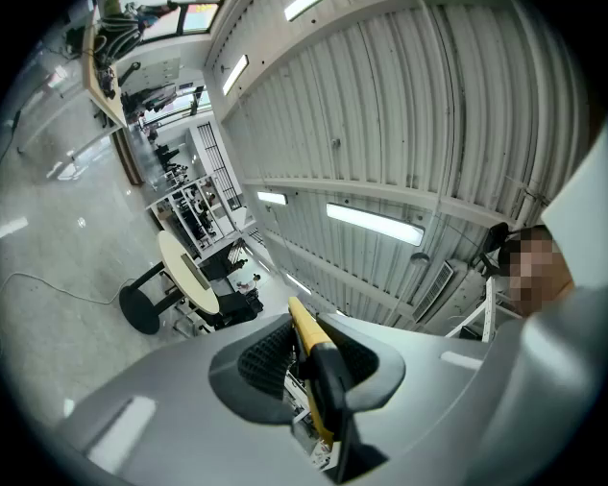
**From the camera's point of view, which is nearer: point (344, 298) or point (338, 179)?**
point (338, 179)

**Which of point (380, 184) or point (342, 177) is the shorter distance from the camera?**
point (380, 184)

**How far from the camera would you say point (229, 239) is? Measure in m. Number only.**
4.45

**Where along the depth axis is point (393, 168), counting from the camera? Measure in m. Number only.**
1.34

**How far apart are point (407, 228) and point (229, 239) in real space, point to point? Measure in m. Number only.**
4.73

